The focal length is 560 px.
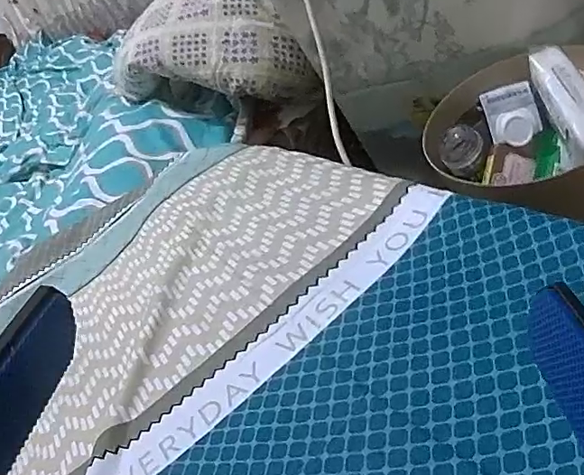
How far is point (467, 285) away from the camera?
0.335m

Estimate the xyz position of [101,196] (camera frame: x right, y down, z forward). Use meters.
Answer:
(-0.283, -0.055, 0.796)

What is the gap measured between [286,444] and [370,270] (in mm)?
141

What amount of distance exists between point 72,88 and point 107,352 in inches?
56.34

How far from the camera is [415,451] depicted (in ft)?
0.873

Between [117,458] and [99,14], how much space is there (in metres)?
1.930

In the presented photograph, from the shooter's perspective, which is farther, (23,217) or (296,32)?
(23,217)

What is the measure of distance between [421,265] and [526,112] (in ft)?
0.585

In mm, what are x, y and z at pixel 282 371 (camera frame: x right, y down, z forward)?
(-6, 87, 356)

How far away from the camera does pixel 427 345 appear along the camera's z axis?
31.5 centimetres

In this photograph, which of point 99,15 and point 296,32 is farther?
point 99,15

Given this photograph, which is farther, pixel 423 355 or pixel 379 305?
pixel 379 305

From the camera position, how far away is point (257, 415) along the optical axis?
33.7 centimetres

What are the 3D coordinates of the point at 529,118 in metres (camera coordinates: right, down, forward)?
(0.199, -0.094, 0.430)

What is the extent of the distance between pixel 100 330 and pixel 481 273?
35.5cm

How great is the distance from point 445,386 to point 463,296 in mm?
66

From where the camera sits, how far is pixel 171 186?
676mm

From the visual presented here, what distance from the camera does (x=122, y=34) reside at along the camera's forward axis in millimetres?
1797

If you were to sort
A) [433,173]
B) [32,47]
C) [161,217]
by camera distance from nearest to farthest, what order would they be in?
[161,217] → [433,173] → [32,47]

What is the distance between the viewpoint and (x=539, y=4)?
19.09 inches

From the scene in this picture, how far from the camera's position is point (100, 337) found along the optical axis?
0.504m

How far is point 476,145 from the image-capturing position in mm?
479

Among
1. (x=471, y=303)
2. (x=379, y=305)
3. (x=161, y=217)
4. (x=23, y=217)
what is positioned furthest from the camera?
(x=23, y=217)
